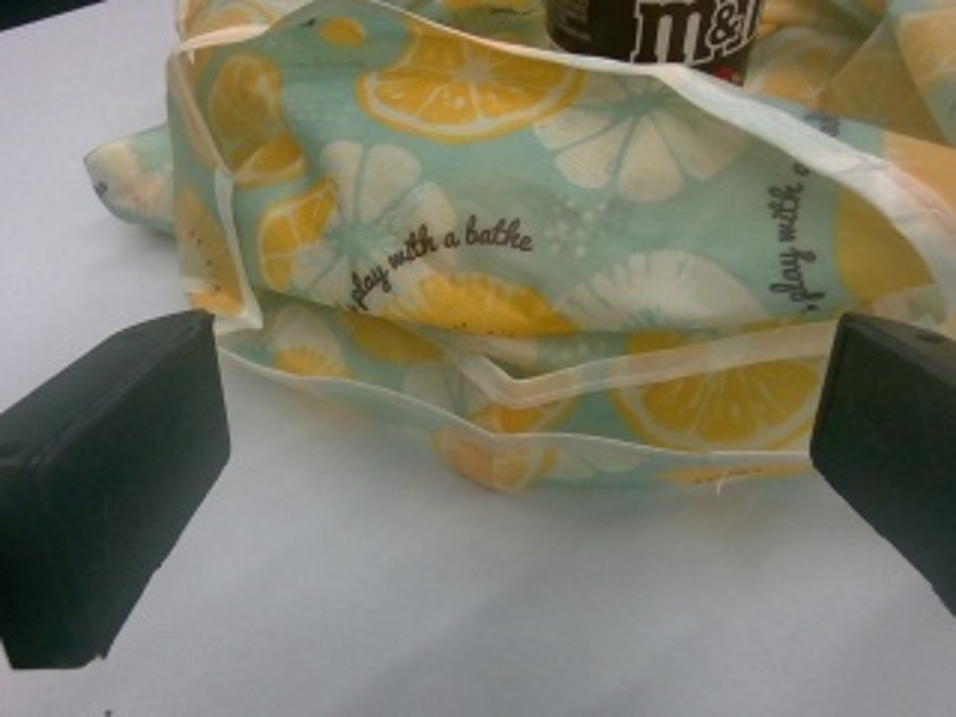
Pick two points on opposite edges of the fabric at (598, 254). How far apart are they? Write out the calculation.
Real size ≈ 8.2 cm
Opposite edges: (598, 61), (598, 482)
Apparent size = 482 - 61 = 421 px
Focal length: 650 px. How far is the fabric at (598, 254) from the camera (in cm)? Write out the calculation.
Distance = focal length * real size / apparent size = 650 * 8.2 / 421 = 12.7 cm
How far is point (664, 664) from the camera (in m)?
0.118
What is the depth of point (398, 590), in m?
0.131
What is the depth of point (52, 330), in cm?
18.7
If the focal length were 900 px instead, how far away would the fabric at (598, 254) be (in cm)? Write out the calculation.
Distance = focal length * real size / apparent size = 900 * 8.2 / 421 = 17.5 cm
